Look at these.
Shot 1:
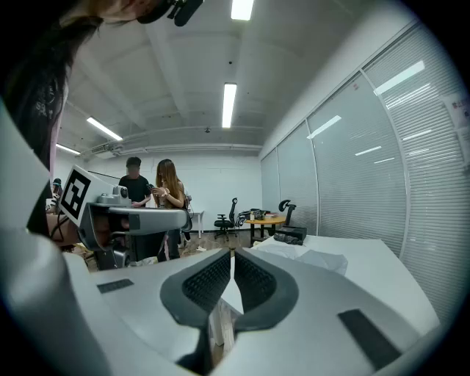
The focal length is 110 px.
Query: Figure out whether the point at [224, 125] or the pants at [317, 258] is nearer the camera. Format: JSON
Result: {"answer": "pants at [317, 258]"}
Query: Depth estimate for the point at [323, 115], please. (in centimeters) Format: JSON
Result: {"answer_cm": 109}
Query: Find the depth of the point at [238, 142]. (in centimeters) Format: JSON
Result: {"answer_cm": 344}
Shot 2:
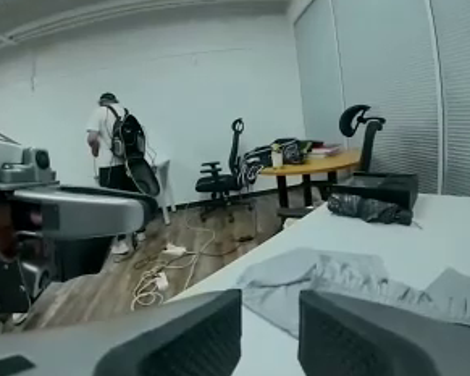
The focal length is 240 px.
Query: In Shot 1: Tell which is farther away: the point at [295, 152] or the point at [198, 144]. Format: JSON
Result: {"answer": "point at [198, 144]"}
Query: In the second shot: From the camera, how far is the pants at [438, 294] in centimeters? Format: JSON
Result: {"answer_cm": 30}
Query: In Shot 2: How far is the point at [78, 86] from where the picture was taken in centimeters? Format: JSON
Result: {"answer_cm": 290}
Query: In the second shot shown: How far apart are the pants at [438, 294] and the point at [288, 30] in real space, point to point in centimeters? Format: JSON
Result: {"answer_cm": 346}
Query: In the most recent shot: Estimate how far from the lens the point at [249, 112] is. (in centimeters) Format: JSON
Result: {"answer_cm": 307}
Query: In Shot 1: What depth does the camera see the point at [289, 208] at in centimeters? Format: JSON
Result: {"answer_cm": 132}
